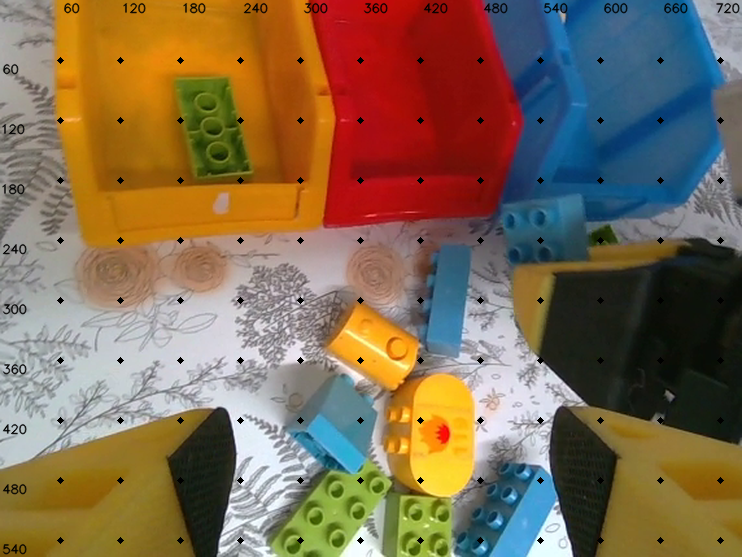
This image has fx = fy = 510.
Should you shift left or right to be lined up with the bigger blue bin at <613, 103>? To grasp the bigger blue bin at <613, 103>, the jaws have to slide right.
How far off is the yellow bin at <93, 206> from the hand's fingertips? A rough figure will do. From the fingertips, the distance to the yellow bin at <93, 206> comes to 0.20 meters.
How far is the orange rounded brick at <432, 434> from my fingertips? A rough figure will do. The orange rounded brick at <432, 434> sits 0.19 meters from the gripper's fingertips.
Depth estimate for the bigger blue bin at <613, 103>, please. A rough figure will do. From the look of it, the bigger blue bin at <613, 103> is 0.42 meters from the camera.
